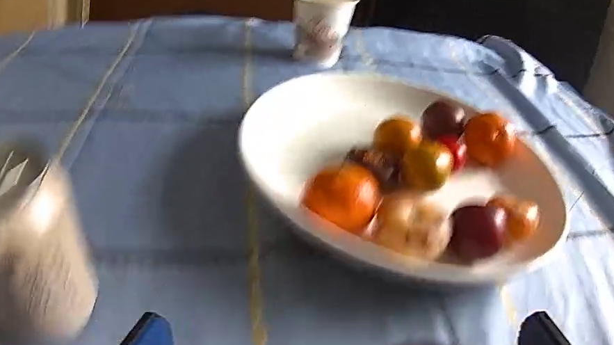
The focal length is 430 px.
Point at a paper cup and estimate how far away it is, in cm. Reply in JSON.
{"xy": [321, 12], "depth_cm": 45.2}
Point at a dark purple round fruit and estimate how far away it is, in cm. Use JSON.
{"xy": [480, 228], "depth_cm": 25.3}
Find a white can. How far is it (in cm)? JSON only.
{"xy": [12, 219], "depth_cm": 13.1}
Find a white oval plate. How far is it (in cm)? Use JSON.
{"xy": [302, 128], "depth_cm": 35.2}
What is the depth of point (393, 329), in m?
0.231
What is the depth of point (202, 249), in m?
0.250
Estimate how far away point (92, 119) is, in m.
0.333
